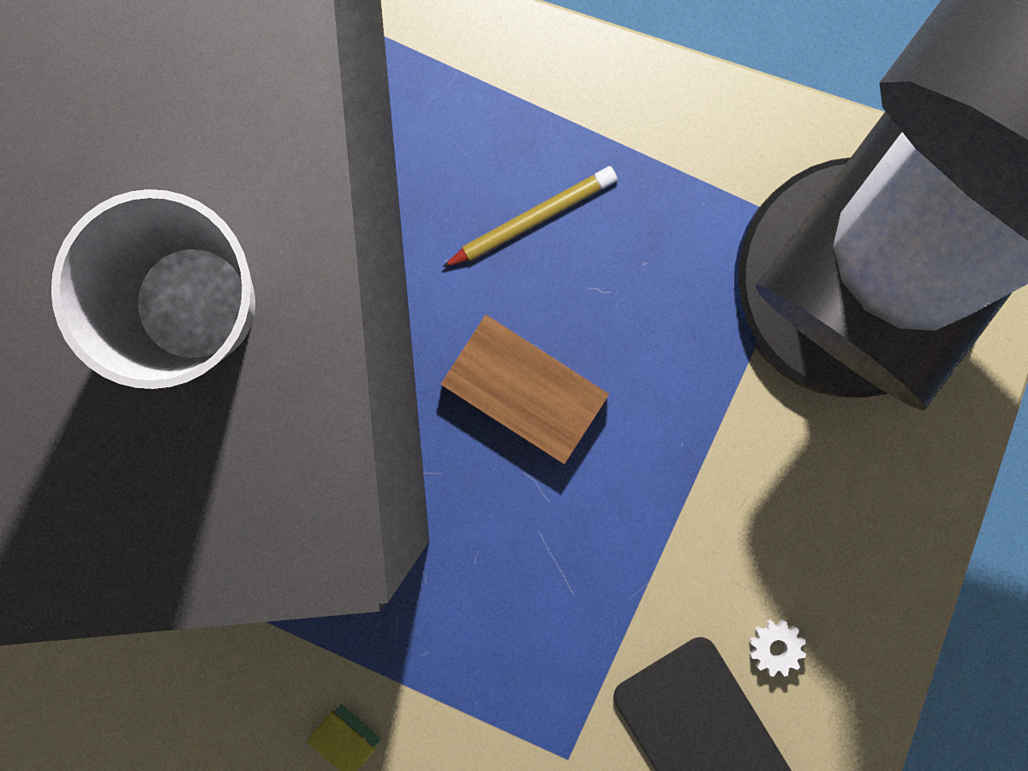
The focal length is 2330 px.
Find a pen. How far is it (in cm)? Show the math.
Position in the image: (534, 216)
Opposite edges: (443, 266), (614, 172)
Size in the image = √((614 − 443)² + (266 − 172)²) = 195 px
Actual size ≈ 11.6 cm
Depth = focal length × actual size ÷ size in the image = 2330 × 11.6 ÷ 195 = 138.6 cm
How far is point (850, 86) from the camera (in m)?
2.11
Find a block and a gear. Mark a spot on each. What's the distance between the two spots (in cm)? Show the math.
Block: at (524, 389), depth ≈ 136.1 cm
Gear: at (785, 656), depth ≈ 137.2 cm
Difference in the image plane ≈ 22.1 cm
Depth difference = 137.2 − 136.1 = 1.1 cm
Straight-line distance = √(difference in the image plane² + depth difference²) = √(22.1² + 1.1²) = 22.1 cm
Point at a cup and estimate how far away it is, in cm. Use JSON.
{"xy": [152, 289], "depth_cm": 92.5}
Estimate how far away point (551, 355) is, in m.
1.39
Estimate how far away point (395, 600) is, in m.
1.39
